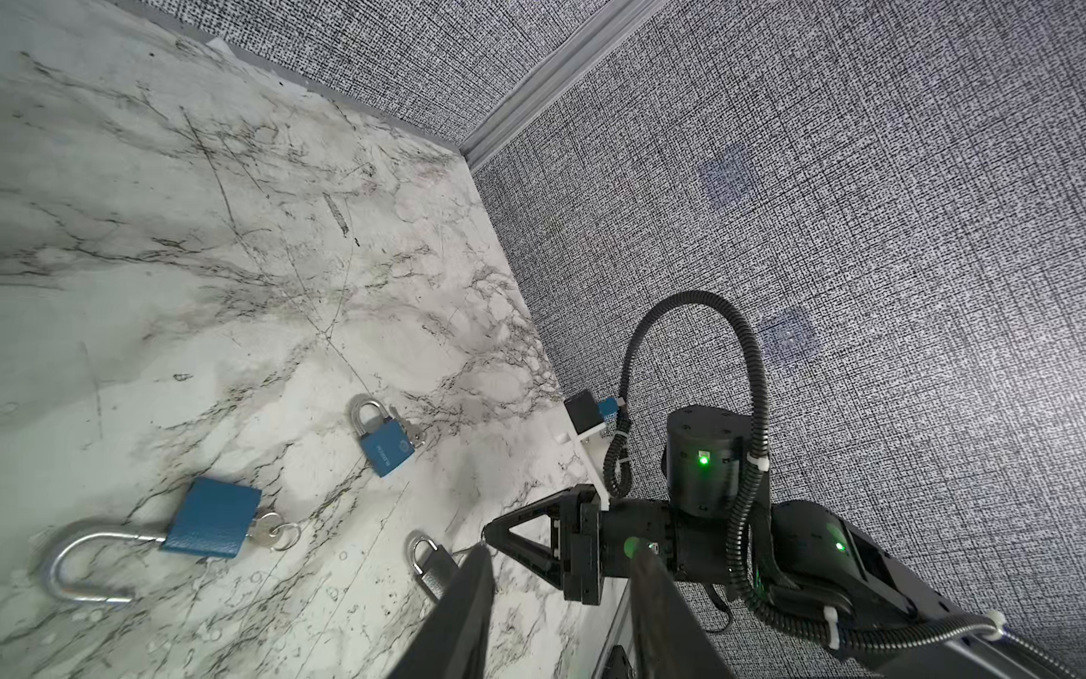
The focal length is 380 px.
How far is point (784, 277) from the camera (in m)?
0.54
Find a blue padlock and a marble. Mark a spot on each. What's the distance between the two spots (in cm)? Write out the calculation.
Blue padlock: at (386, 444), depth ≈ 32.6 cm
Marble: at (254, 258), depth ≈ 30.6 cm
Offset in the image plane ≈ 17.5 cm
Depth offset = 32.6 − 30.6 = 2.0 cm
Distance = √(offset in the image plane² + depth offset²) = √(17.5² + 2.0²) = 17.6 cm
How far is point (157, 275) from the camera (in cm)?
25.1
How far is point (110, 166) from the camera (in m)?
0.25
